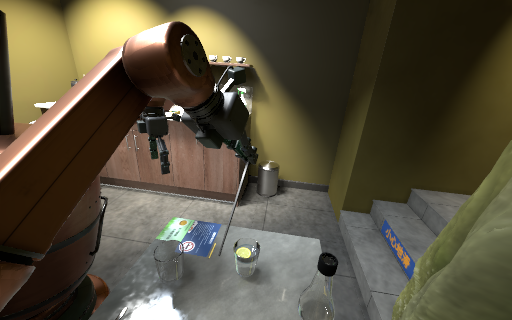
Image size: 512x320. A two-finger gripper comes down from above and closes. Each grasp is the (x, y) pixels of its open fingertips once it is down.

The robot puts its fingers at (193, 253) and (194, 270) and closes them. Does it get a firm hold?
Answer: No

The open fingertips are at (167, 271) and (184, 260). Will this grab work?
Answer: No

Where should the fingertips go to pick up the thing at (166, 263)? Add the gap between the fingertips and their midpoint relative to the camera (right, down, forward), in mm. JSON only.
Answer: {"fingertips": [[153, 265], [185, 264]], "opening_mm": 88, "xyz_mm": [-243, 295, 587]}

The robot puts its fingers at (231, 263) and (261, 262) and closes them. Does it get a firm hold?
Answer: Yes

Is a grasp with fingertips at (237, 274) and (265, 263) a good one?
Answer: No

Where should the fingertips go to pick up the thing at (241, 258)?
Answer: [[231, 263], [261, 264]]

